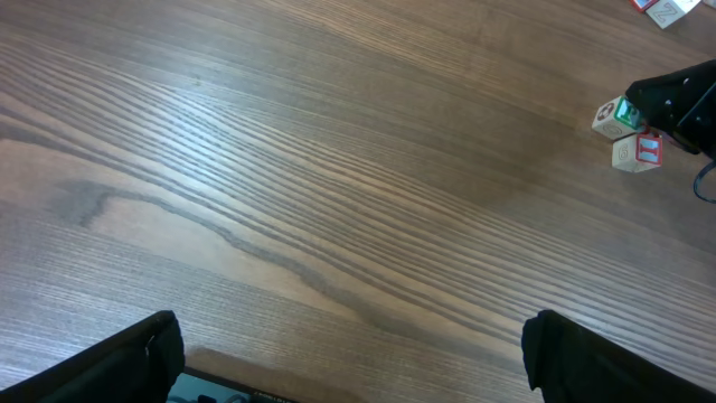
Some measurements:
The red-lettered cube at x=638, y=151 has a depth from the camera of thirty-six centimetres.
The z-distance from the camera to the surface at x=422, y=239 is thirty-five centimetres.
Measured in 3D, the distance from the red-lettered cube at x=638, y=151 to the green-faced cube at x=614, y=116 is four centimetres.
